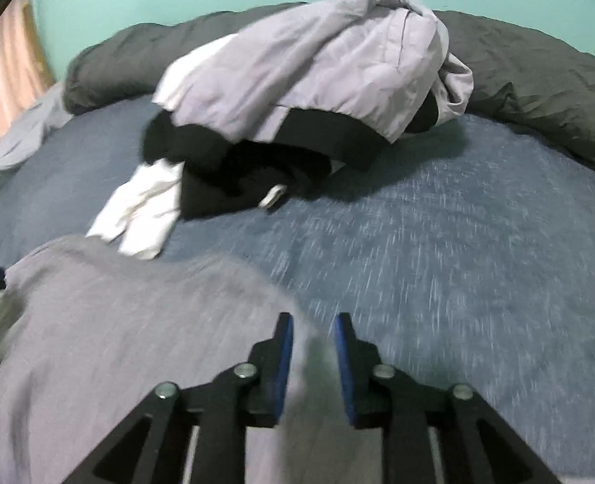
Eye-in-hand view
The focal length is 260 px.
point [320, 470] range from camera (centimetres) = 13
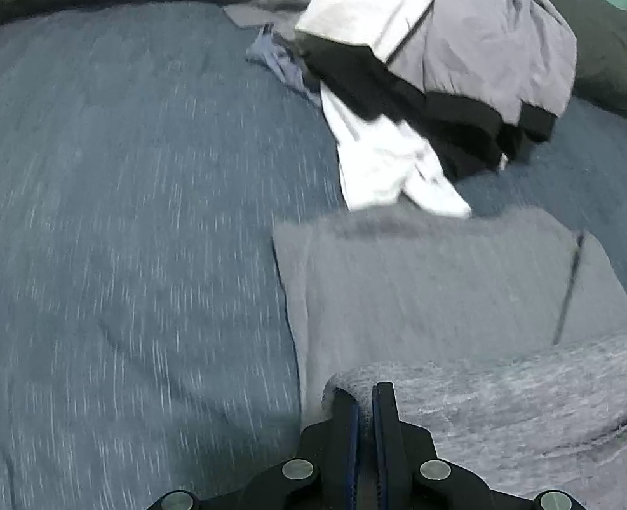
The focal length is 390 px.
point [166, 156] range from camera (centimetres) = 35
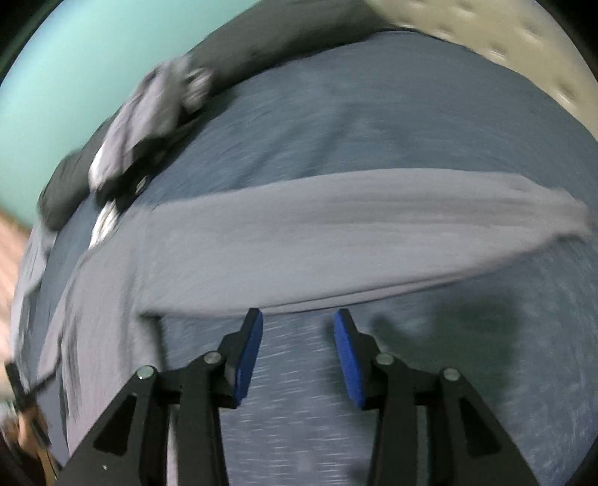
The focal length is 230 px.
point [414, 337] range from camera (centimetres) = 17
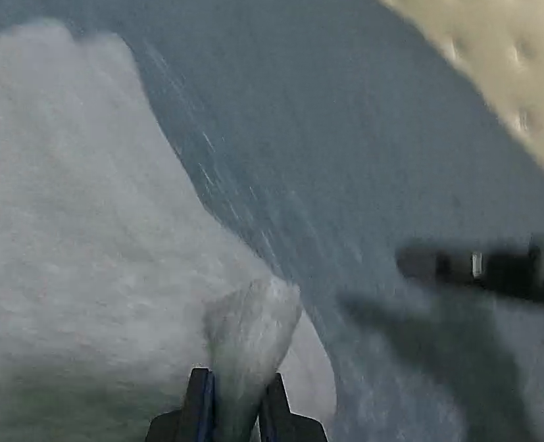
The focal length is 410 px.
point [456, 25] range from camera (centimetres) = 72
